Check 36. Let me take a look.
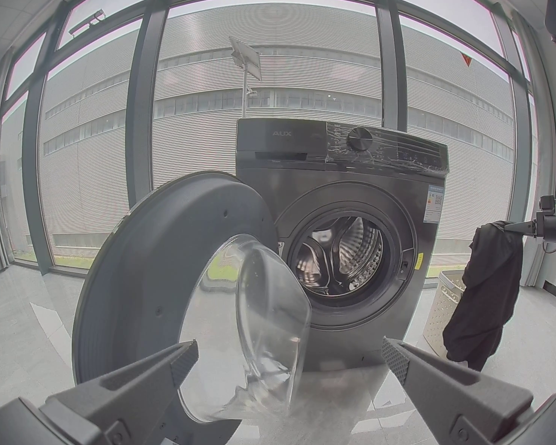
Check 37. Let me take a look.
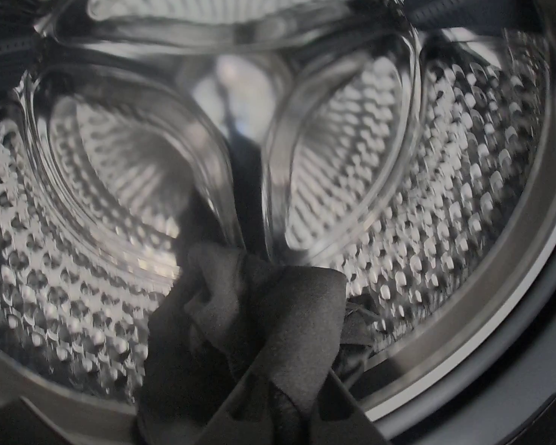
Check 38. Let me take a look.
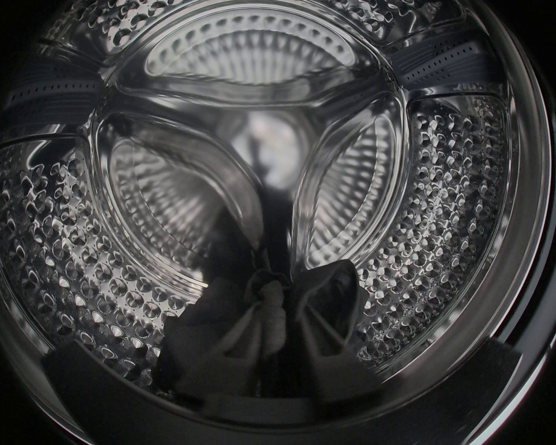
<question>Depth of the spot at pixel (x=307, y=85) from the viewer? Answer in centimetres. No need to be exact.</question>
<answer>About 13 centimeters</answer>
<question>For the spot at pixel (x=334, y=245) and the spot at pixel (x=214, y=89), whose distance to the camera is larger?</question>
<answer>The spot at pixel (x=334, y=245)</answer>
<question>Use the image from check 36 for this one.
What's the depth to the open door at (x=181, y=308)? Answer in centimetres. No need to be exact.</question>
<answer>About 16 centimeters</answer>
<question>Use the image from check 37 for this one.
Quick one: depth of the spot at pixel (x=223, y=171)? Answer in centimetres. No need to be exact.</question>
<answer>About 20 centimeters</answer>
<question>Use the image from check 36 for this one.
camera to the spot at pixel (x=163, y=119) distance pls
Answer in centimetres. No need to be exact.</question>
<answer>About 105 centimeters</answer>
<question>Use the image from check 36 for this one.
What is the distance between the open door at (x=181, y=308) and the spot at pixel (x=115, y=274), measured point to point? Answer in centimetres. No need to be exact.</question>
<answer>About 7 centimeters</answer>
